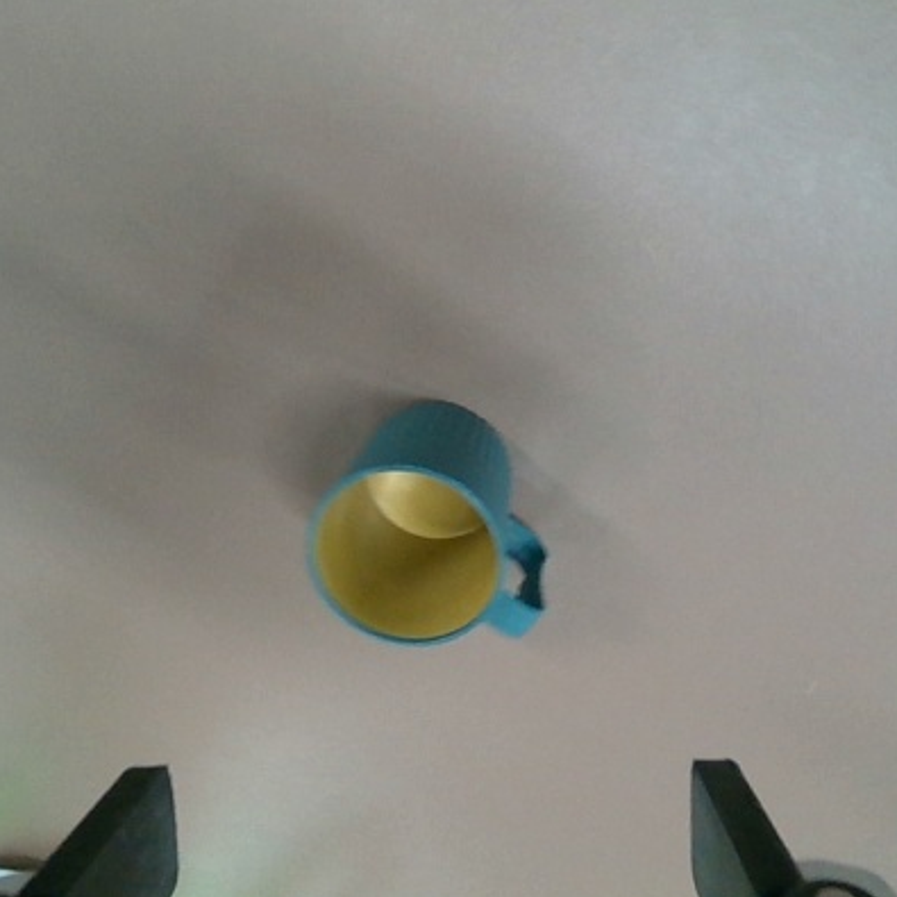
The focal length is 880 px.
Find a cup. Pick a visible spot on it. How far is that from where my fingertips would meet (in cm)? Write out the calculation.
Where the fingertips would meet: at (433, 777), depth ~ 16.4 cm
Cup: at (418, 539), depth ~ 45.4 cm
Ahead = object depth - fingertip depth = 45.4 - 16.4 = 29.0 cm
Right of the fingertips ~ -2.6 cm
Down from the fingertips ~ -1.8 cm
Total distance = sqrt(ahead**2 + right**2 + down**2) = sqrt(29.0**2 + (-2.6)**2 + (-1.8)**2) = 29.2 cm
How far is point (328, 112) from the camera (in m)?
0.39
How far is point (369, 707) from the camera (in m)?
0.50
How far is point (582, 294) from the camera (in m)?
0.41
